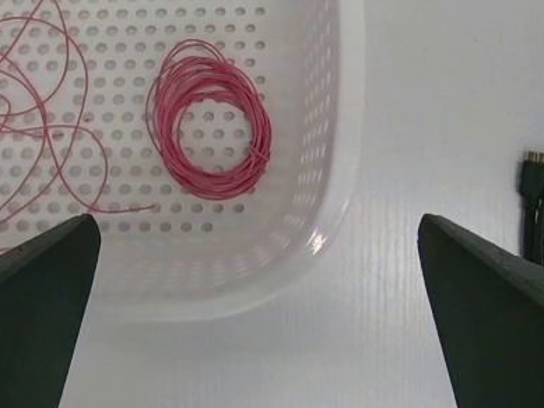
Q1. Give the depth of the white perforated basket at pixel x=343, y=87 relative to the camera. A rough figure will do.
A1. approx. 23 cm

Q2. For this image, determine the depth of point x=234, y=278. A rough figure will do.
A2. approx. 25 cm

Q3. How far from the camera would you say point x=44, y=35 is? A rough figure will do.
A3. approx. 32 cm

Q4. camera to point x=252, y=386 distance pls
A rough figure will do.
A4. approx. 31 cm

